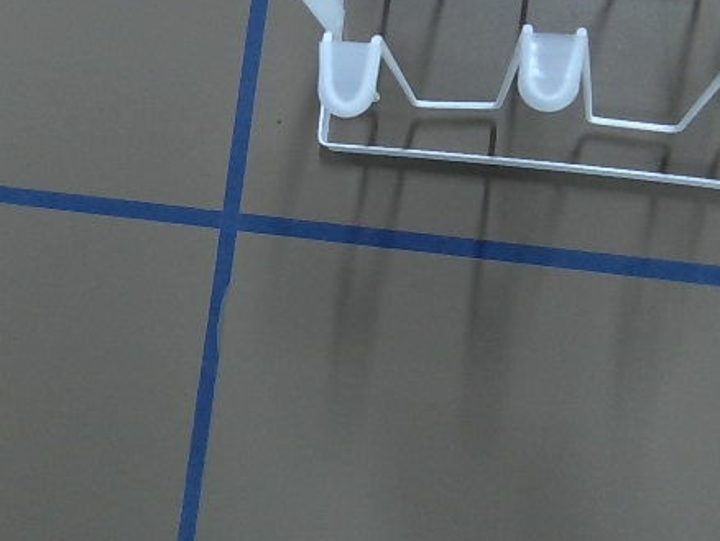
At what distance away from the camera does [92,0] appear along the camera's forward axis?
1.440 feet

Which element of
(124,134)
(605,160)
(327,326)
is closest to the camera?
(605,160)

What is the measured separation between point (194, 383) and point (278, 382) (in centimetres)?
4.8

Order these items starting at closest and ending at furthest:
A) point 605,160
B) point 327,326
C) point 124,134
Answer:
1. point 605,160
2. point 327,326
3. point 124,134

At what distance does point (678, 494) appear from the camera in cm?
37.0

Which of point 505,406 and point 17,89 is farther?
point 17,89

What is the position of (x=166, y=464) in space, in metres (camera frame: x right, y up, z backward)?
(-0.106, -0.106, -0.425)

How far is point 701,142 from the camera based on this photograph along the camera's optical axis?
0.366m

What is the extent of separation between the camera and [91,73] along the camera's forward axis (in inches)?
17.27

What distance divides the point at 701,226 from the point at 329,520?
0.793 feet

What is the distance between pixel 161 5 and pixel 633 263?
0.295 metres

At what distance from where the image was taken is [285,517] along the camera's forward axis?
411mm

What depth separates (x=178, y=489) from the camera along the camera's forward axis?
42.3cm

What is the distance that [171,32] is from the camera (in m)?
0.429

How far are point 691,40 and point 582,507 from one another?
9.36 inches

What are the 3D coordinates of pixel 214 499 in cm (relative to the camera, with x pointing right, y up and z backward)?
(-7.8, -12.3, -41.9)

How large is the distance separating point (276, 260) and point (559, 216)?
0.151 meters

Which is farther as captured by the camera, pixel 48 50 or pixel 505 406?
pixel 48 50

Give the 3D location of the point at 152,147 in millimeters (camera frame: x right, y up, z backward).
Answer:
(-117, 70, -430)

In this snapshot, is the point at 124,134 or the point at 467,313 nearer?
the point at 467,313

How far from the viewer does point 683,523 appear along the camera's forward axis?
0.369m

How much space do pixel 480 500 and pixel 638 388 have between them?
0.097 metres

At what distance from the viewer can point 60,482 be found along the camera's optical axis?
0.438 metres
